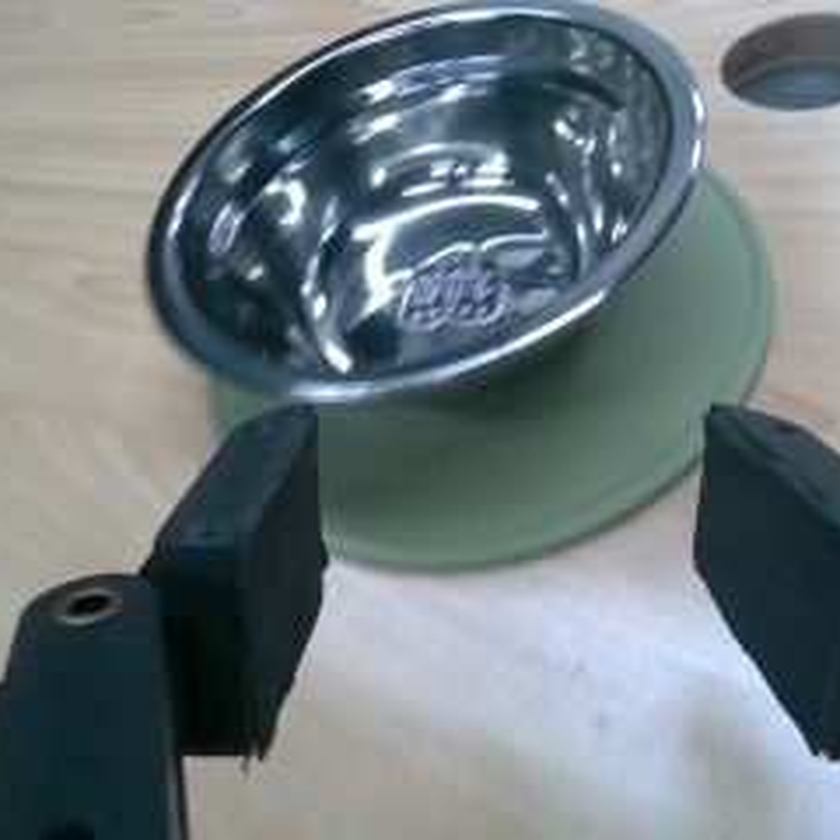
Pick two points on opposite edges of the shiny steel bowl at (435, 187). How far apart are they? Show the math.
Actual size ≈ 13.5 cm
Edges: (163, 314), (694, 86)
Size in pixels = sqrt((694 - 163)^2 + (314 - 86)^2) = 578 px
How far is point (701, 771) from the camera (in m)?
0.139
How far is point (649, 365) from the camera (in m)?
0.187
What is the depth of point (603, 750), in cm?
14.6
